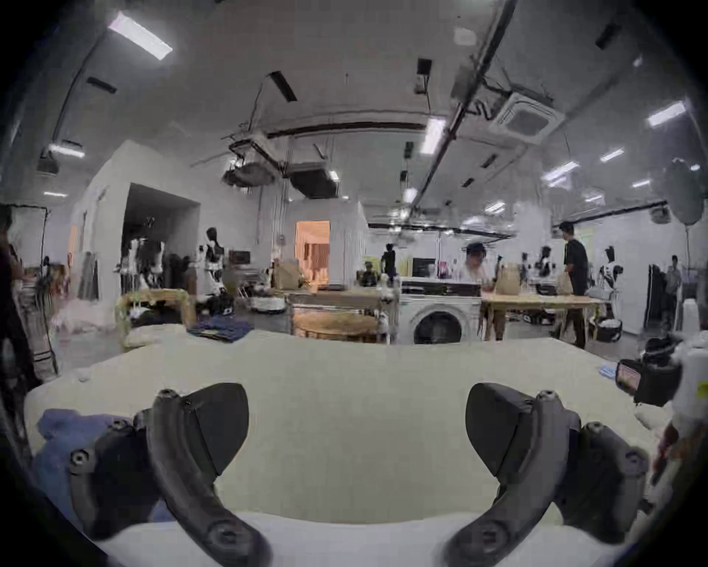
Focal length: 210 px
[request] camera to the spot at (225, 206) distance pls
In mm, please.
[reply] 4600 millimetres
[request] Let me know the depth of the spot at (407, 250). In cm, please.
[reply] 790.4 centimetres
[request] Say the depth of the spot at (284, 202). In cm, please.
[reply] 614.7 centimetres
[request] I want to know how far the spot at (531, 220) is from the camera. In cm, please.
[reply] 470.5 centimetres
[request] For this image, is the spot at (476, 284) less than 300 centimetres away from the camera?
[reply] yes
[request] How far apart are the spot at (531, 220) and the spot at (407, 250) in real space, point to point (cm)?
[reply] 466.3 centimetres
